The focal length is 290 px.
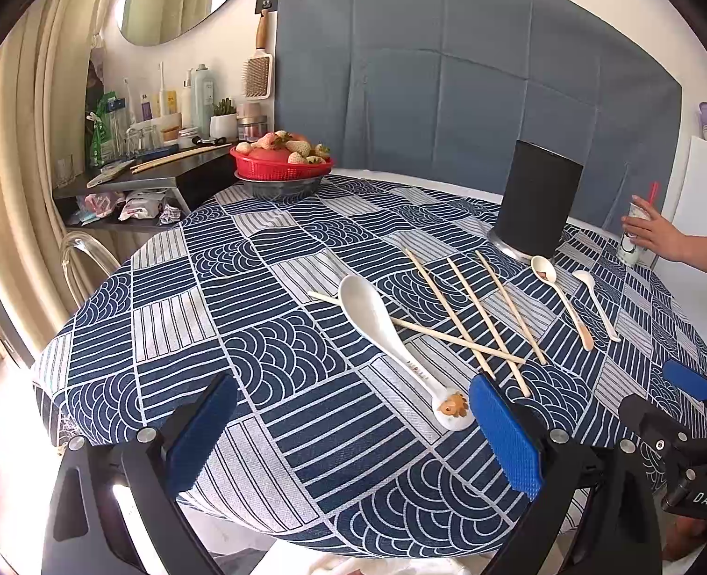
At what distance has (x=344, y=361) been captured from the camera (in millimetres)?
197

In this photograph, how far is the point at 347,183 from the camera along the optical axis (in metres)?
0.542

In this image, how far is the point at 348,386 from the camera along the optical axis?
17.8cm

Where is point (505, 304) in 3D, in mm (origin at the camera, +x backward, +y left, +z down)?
(-267, -157, 17)

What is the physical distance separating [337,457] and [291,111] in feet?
2.258

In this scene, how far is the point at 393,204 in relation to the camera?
1.510ft

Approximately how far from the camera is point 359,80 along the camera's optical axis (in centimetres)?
51.6

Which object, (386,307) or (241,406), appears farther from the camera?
(386,307)

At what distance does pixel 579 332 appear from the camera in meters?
0.227

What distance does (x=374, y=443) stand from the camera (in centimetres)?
14.7

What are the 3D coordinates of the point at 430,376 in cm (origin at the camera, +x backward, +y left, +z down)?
(-18.3, -5.2, 6.0)

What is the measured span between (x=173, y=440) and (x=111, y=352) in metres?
0.181

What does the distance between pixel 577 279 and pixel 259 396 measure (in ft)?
1.428

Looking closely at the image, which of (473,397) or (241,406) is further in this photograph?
(241,406)

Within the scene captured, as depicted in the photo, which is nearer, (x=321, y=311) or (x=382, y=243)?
(x=321, y=311)

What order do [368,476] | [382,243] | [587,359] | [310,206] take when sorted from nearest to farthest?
1. [368,476]
2. [587,359]
3. [382,243]
4. [310,206]

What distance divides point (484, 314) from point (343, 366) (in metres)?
0.142

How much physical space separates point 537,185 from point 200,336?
406mm

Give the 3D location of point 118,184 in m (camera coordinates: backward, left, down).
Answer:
(-0.375, 0.434, -0.194)

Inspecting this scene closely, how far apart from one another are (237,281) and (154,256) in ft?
0.432

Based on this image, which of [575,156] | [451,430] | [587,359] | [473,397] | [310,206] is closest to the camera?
[473,397]

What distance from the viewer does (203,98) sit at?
0.530m

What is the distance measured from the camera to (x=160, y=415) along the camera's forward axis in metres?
0.139
